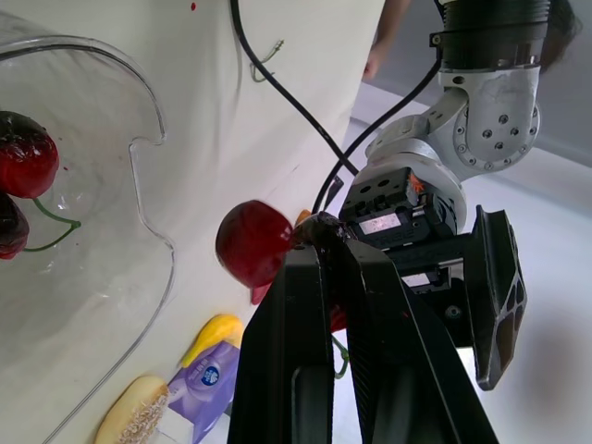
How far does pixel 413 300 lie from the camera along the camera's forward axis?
6.9 centimetres

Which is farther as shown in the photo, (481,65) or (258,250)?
(481,65)

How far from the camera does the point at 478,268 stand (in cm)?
13.0

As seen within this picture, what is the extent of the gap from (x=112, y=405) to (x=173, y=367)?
109 millimetres

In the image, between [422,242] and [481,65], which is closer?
[422,242]

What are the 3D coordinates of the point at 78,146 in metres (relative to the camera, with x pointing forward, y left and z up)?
(0.190, 0.114, 0.040)

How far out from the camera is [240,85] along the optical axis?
1.025ft

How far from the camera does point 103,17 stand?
17.2cm

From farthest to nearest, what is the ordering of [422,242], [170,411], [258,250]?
[170,411], [422,242], [258,250]

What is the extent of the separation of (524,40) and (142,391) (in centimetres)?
43.4

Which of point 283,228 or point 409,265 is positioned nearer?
point 283,228

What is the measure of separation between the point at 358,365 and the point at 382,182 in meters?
0.113

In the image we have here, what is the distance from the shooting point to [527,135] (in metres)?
0.216

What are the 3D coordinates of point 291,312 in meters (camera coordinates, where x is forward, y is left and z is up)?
(0.065, 0.001, -0.016)

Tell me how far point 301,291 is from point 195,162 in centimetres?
25.2

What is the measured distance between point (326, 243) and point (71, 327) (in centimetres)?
23.0

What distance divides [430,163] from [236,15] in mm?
178

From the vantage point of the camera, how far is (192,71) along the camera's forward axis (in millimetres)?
248

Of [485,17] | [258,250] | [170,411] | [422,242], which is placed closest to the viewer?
[258,250]

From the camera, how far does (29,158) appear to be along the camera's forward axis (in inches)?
5.55

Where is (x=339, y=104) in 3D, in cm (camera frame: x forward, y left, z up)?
(62.3, -7.6, 20.1)

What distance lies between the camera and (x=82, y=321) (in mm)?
254

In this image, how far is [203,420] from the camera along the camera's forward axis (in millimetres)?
475
